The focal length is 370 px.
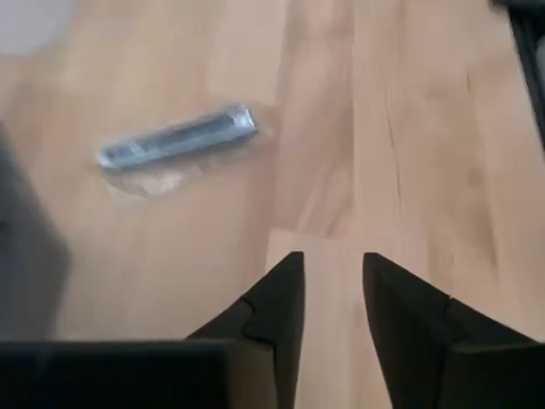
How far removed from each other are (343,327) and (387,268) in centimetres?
10.8

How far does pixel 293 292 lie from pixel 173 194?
0.451 ft

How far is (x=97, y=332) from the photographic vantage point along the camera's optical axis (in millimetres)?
168

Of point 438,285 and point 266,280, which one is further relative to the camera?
point 438,285

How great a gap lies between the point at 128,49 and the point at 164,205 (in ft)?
0.359

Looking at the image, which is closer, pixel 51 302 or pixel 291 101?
pixel 51 302

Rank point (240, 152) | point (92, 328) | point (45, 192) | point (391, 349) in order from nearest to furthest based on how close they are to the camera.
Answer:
point (391, 349) → point (92, 328) → point (45, 192) → point (240, 152)

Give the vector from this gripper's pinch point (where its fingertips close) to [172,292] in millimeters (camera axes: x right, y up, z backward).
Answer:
(-67, -22, -72)

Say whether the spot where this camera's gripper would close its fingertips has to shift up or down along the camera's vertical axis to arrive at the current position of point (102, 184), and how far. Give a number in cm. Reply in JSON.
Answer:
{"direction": "up", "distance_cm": 3.0}

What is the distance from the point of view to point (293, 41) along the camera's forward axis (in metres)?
0.267

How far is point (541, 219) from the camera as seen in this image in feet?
0.790

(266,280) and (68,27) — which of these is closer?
(266,280)

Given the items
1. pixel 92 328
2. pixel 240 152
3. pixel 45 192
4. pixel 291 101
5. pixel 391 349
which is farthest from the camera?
pixel 291 101

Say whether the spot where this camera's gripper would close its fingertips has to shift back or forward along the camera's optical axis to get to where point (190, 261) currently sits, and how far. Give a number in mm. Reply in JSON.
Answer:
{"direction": "forward", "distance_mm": 80}

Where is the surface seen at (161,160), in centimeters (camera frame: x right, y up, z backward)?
(-5.9, 2.4, -20.5)

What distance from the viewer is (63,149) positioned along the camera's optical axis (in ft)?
0.660

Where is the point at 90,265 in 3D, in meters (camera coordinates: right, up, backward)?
(-0.085, -0.029, -0.179)

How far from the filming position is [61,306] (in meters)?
0.170

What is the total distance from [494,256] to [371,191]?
8.9 centimetres

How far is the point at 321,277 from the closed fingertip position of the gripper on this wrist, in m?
0.090

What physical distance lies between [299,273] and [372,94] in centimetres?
20.6

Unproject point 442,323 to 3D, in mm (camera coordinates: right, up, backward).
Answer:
(30, -21, -61)

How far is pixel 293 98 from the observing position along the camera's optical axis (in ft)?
0.803

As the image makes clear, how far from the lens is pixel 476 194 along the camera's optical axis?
240 millimetres

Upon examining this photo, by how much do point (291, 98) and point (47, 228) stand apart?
158mm

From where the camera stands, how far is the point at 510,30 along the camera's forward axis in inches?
13.10

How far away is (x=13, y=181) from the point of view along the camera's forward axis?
0.619 ft
